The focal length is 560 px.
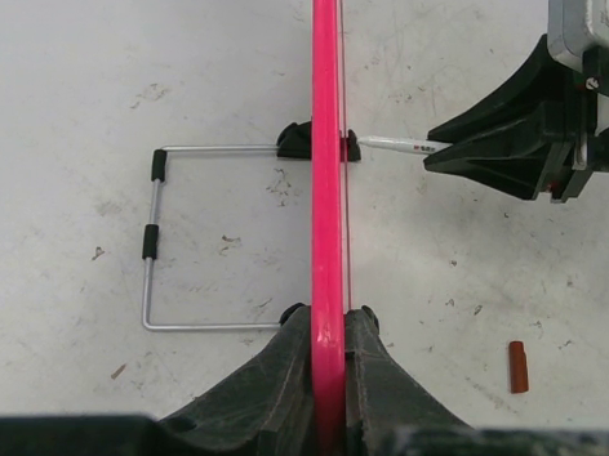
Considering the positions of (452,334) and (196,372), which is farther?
(452,334)

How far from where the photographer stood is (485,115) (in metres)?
0.350

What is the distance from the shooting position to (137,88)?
0.504 meters

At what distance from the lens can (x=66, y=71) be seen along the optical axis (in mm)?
502

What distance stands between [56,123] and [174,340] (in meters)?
0.212

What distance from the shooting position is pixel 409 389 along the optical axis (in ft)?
0.289

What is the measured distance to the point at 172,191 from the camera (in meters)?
0.460

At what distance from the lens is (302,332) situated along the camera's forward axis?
118 millimetres

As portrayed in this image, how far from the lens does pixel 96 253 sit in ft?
1.395

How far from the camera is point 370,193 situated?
48.4 centimetres

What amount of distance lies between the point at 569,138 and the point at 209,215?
0.902ft

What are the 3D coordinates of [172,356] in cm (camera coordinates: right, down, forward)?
(-9.1, 9.0, 39.5)

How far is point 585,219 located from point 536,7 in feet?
0.946

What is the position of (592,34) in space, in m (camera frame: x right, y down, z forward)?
(0.123, -0.082, 0.230)

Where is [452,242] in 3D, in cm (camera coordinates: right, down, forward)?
(12.8, 1.3, 47.2)

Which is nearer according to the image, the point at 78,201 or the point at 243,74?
the point at 78,201

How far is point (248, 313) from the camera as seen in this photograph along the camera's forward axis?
1.370 feet

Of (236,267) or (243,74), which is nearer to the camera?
(236,267)

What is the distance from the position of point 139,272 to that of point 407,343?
207mm

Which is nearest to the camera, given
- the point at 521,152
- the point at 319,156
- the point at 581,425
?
the point at 319,156

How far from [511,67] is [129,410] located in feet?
1.624

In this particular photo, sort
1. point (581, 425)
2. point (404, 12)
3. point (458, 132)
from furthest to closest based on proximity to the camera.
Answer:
1. point (404, 12)
2. point (581, 425)
3. point (458, 132)

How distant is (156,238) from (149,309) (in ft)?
0.189
